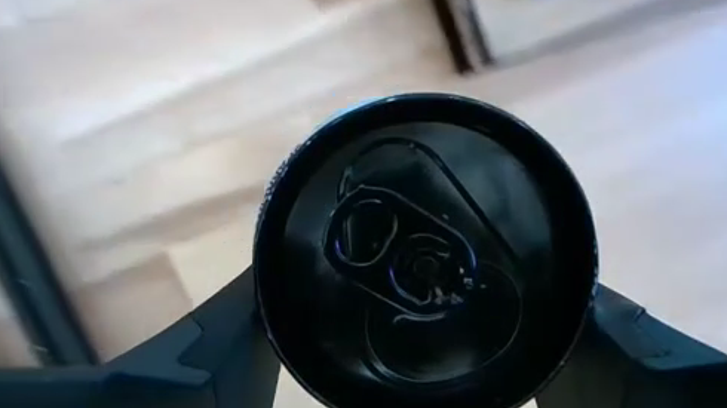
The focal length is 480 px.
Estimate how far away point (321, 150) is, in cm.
8.0
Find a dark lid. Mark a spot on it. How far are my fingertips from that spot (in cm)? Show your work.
Where the fingertips would meet: pixel (383, 274), depth ≈ 11.0 cm
Dark lid: pixel (426, 249), depth ≈ 8.0 cm
Ahead = object depth - fingertip depth = 8.0 - 11.0 = -3.0 cm
Right of the fingertips ≈ 0.4 cm
Down from the fingertips ≈ -0.9 cm
Distance = sqrt(ahead^2 + right^2 + down^2) = sqrt((-3.0)^2 + 0.4^2 + (-0.9)^2) = 3.2 cm
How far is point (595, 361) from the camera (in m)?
0.07
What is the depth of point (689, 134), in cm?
31.9
